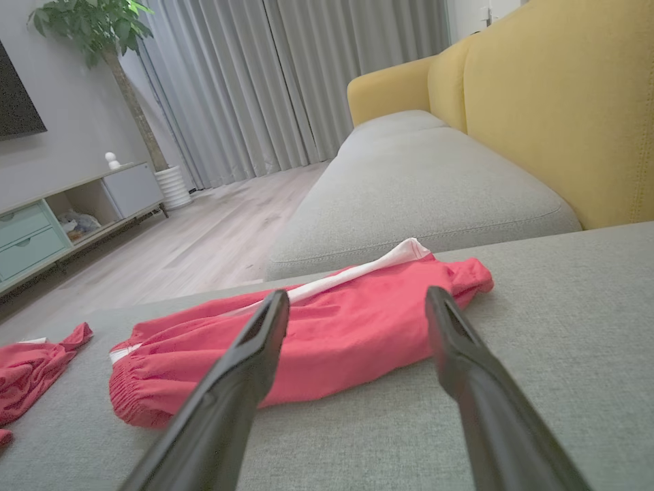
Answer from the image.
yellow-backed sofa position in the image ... [597, 123]
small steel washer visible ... No
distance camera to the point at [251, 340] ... 0.09 meters
